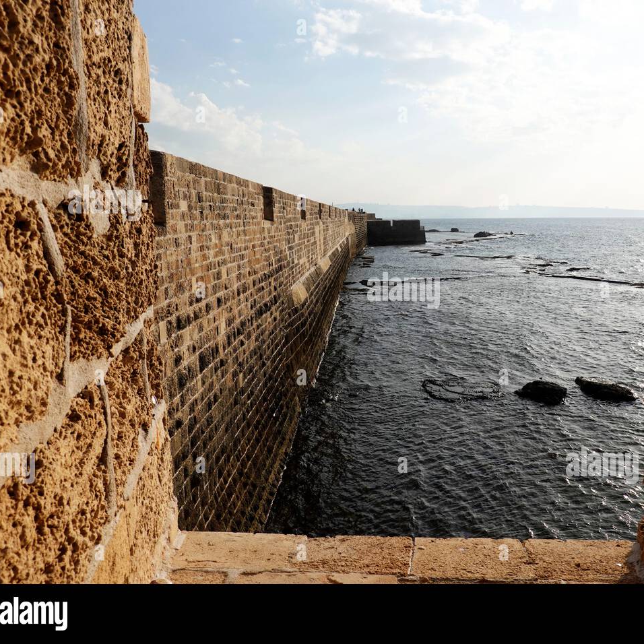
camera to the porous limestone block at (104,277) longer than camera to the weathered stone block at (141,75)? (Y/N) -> N
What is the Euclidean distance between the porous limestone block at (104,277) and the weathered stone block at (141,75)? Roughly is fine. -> It comes to 49 cm.
